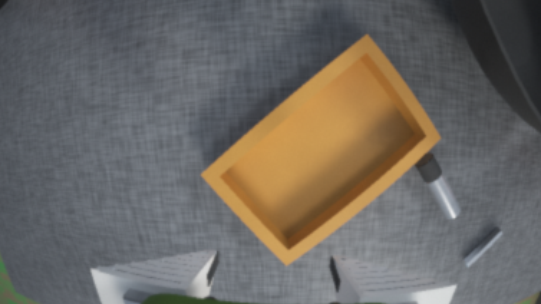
Compared with the fingertips, the tray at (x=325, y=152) sits off to the side by 2.9 cm right.
The along-axis distance from the fingertips to the driver bit works out to 4.9 cm.
The off-center distance of the driver bit from the gripper centerline is 17.1 cm right.
Right now, the battery is 11.6 cm from the gripper tips.
Of the bowl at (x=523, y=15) and the spot at (x=131, y=146), the one closer to the gripper's fingertips is the spot at (x=131, y=146).
The gap between the jaw tips and the spot at (x=241, y=268) is about 7.6 cm.
